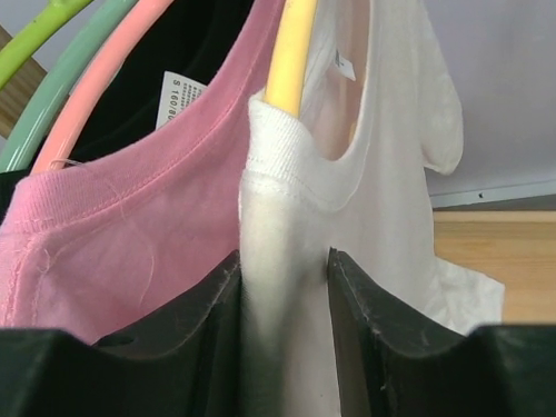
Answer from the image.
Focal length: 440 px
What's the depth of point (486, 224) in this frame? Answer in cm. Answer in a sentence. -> The camera is 55.4 cm from point (486, 224).
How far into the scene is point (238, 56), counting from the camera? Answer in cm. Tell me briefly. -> Approximately 20.5 cm.
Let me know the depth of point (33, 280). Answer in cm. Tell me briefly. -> Estimated at 13.8 cm.
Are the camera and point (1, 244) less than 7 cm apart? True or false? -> false
